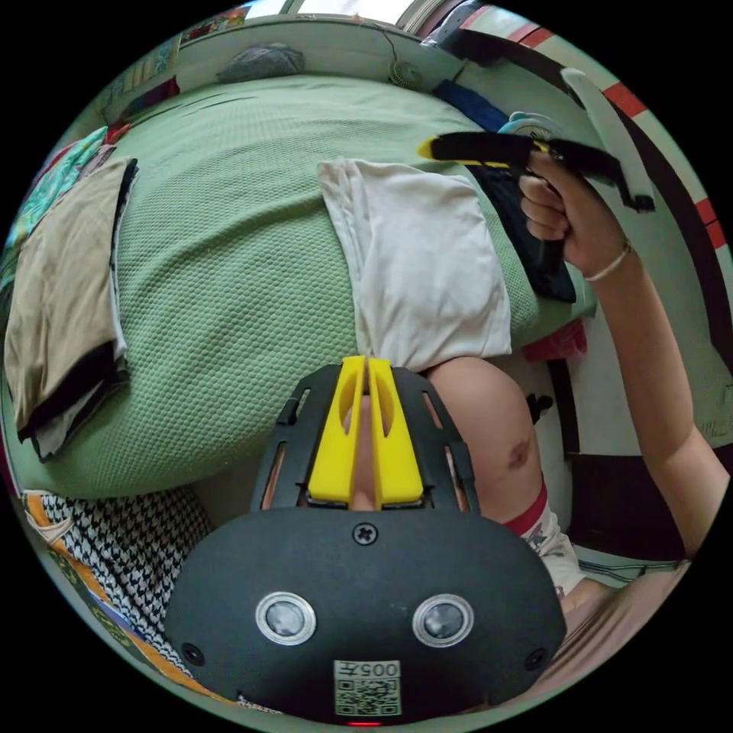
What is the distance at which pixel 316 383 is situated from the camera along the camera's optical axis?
10.1 centimetres

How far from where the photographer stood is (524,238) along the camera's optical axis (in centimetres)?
31.6

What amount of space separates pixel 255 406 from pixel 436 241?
301mm

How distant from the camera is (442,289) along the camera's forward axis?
9.67 inches

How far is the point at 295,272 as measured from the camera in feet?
0.671

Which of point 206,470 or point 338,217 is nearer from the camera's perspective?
point 206,470

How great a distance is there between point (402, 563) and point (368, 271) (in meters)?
0.238

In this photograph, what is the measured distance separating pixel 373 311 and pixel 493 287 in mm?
198

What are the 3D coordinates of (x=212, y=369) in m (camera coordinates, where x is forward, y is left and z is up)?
(0.176, 0.155, 0.003)

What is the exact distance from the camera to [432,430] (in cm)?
8.3

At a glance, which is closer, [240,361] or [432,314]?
[240,361]

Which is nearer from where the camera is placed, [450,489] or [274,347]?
[450,489]

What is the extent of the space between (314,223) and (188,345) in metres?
0.200

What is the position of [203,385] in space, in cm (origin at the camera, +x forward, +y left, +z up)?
(17.1, 16.4, -1.3)

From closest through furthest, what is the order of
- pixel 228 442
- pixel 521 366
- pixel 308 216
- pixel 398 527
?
pixel 398 527 < pixel 228 442 < pixel 308 216 < pixel 521 366

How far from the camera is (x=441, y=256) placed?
9.91 inches

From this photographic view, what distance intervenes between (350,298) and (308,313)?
1.90 inches

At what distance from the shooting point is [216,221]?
0.559 ft

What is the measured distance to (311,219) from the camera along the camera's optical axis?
0.717 ft

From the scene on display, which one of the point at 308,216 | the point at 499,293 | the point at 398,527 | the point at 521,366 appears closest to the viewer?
the point at 398,527

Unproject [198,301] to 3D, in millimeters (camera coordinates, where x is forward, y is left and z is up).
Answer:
(169, 177, 73)

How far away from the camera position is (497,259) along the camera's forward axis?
0.943 ft

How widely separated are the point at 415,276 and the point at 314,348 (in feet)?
0.475
